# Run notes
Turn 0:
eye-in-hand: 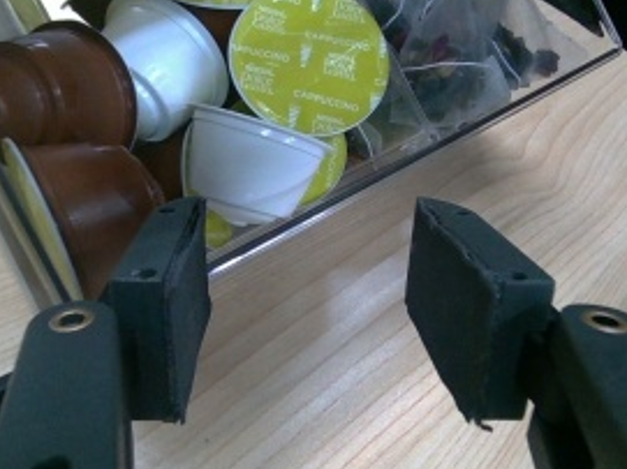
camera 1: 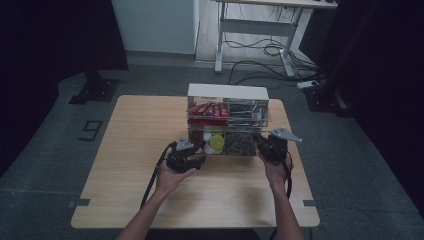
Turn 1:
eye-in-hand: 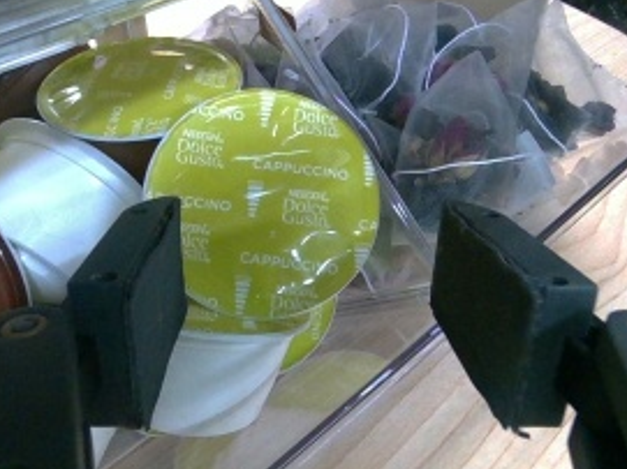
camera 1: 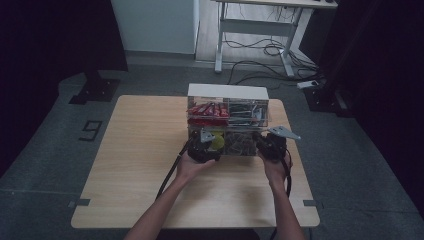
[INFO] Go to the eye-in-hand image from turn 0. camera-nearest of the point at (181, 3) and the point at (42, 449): The point at (42, 449)
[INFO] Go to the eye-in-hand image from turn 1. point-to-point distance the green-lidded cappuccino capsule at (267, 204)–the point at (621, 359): 72 mm
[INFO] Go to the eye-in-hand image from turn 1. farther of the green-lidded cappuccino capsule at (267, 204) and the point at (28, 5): The green-lidded cappuccino capsule at (267, 204)
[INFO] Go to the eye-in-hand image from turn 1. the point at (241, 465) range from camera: 163 mm
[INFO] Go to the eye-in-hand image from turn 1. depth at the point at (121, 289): 68 mm
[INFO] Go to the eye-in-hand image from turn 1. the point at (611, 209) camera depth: 256 mm
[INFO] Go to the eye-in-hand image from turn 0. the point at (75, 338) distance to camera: 69 mm
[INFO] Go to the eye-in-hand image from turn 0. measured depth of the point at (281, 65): 164 mm
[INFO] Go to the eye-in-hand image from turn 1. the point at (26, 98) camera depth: 130 mm
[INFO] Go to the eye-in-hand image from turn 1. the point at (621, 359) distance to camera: 64 mm
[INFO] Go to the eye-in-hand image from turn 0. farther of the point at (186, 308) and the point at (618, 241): The point at (618, 241)
